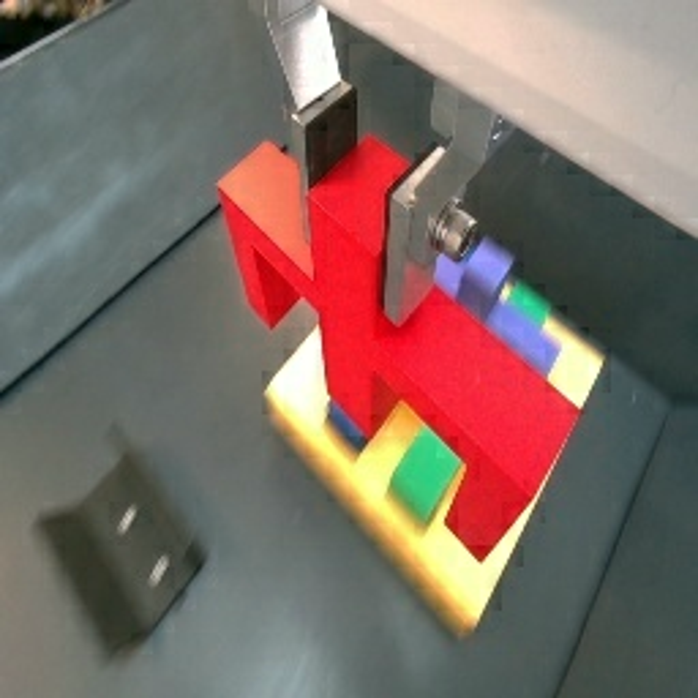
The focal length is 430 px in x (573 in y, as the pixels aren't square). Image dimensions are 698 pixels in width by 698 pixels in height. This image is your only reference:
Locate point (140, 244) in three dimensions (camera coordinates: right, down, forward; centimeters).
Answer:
(-24.5, -9.6, 51.7)

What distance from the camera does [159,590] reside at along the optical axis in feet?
1.216

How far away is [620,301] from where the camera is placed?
428 millimetres

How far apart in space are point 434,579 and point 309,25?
0.308 meters

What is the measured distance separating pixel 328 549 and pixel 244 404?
144 millimetres

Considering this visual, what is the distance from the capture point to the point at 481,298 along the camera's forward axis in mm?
366

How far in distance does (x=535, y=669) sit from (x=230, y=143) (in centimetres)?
55.9

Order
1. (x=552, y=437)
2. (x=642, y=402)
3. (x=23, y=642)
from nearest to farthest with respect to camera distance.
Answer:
(x=552, y=437) < (x=23, y=642) < (x=642, y=402)

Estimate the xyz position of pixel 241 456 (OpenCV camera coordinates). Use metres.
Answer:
(-0.100, 0.082, 0.427)

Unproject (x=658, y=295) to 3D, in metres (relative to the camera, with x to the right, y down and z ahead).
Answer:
(0.299, -0.037, 0.396)

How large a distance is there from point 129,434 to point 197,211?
0.233 meters

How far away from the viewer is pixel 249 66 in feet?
1.907

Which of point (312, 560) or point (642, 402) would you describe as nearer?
point (312, 560)

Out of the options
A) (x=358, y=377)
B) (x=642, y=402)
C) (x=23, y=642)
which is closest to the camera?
(x=358, y=377)

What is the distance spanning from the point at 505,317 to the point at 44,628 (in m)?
0.451

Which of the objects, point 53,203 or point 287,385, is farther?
point 53,203

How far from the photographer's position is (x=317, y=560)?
1.271 ft

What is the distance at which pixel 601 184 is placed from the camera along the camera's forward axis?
380 millimetres

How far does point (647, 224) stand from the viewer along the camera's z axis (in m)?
0.370

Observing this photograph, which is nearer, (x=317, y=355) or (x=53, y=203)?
(x=317, y=355)

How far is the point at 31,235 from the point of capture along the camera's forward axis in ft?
1.524

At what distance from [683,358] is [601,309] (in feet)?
0.258

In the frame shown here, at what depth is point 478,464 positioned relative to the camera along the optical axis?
0.464 ft
